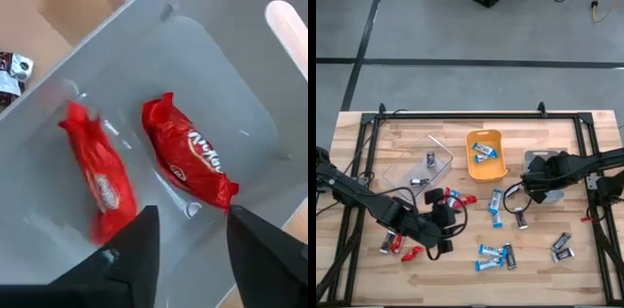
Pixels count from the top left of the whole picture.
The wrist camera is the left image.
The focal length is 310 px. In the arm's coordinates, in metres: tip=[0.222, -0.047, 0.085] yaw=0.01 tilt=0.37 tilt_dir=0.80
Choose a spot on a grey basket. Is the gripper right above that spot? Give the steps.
Grey basket: at (277, 142)
Spot straight below the gripper: (148, 183)
Offset right in the image ≈ 0.092 m
Offset up in the image ≈ 0.027 m
Image right, in the arm's axes = (cos(yaw), sin(yaw)) = (cos(0.01), sin(0.01)) = (1.000, 0.010)
Image up, in the arm's axes = (-sin(yaw), cos(yaw)) = (-0.010, 1.000)
Move = offset right × image right + offset up × image up = 0.092 × (1.000, 0.010) + 0.027 × (-0.010, 1.000) = (0.092, 0.028) m
Target = tip + move = (0.222, -0.047) + (0.092, 0.028) = (0.314, -0.019) m
Length of the move = √(0.092² + 0.028²) = 0.096 m
Lined up (within 0.02 m)? 0.096 ≥ 0.02, so no
